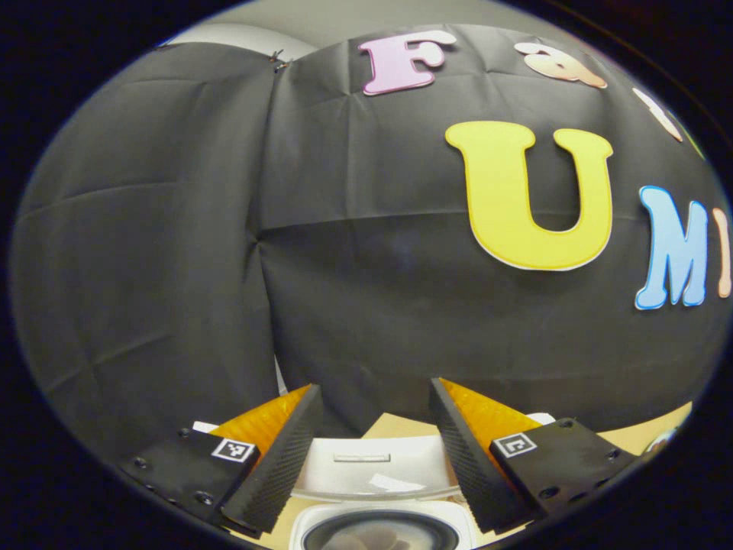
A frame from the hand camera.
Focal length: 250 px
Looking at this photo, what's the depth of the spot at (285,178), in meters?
0.613 m

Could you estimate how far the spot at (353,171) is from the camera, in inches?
20.9 in

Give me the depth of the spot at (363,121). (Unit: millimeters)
500 mm

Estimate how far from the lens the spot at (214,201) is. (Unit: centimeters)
53.0 cm

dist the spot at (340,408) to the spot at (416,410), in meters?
0.254 m

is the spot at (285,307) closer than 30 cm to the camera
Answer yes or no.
no

